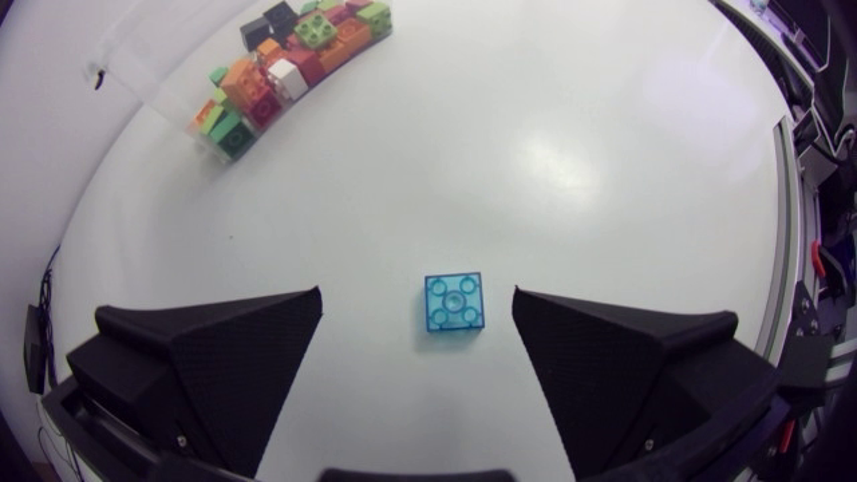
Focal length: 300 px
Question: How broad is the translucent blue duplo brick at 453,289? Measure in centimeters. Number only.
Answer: 3.1

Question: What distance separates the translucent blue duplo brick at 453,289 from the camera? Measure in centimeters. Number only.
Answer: 16.2

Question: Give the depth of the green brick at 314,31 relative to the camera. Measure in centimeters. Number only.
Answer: 22.1

